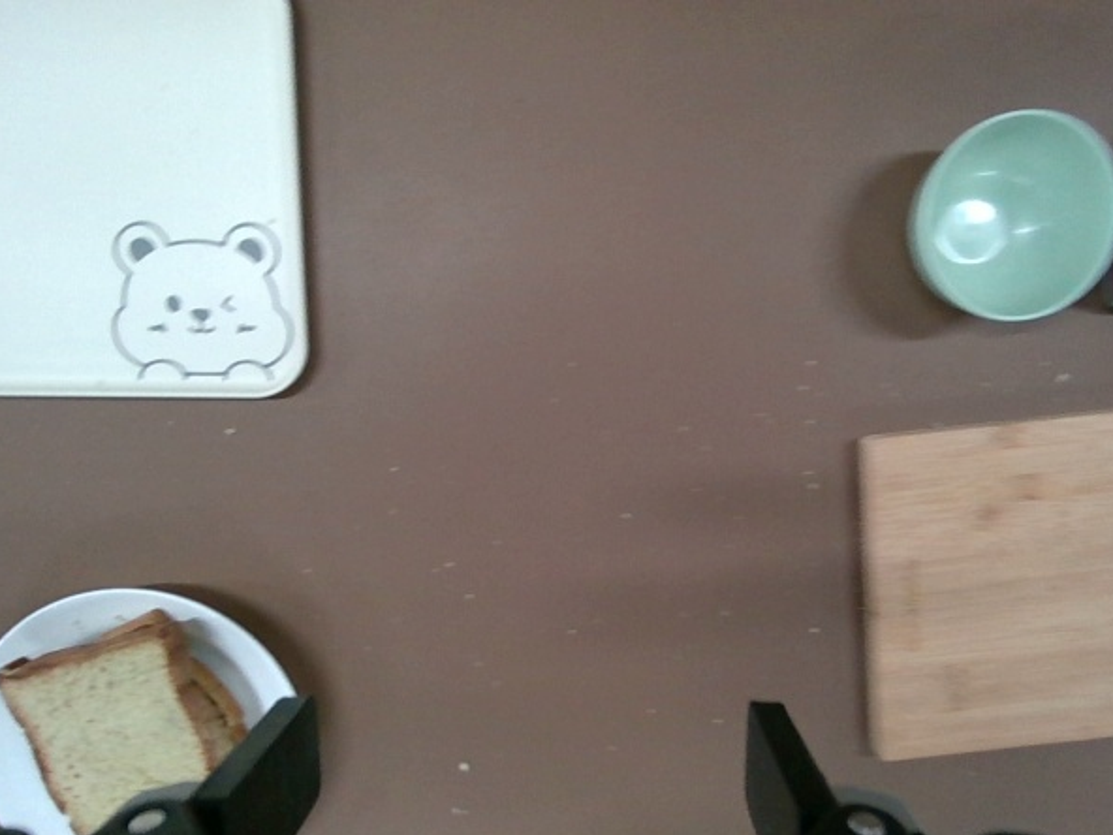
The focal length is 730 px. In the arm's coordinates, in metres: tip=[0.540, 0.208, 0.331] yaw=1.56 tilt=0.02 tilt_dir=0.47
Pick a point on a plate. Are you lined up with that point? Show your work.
Plate: at (226, 647)
Going straight down, the gripper lands at: (563, 477)
Error right in the image ~ -0.230 m
Error up in the image ~ -0.110 m
Image right, in the arm's axes = (cos(yaw), sin(yaw)) = (cos(1.56), sin(1.56)) = (0.011, 1.000)
Image up, in the arm's axes = (-sin(yaw), cos(yaw)) = (-1.000, 0.011)
Move = error right * image right + error up * image up = -0.230 * (0.011, 1.000) + (-0.110) * (-1.000, 0.011) = (0.107, -0.231) m
New position = tip + move = (0.540, 0.208) + (0.107, -0.231) = (0.647, -0.023) m
Length of the move = sqrt(0.107**2 + (-0.231)**2) = 0.255 m
Lined up (within 0.02 m)? 0.255 >= 0.02, so no
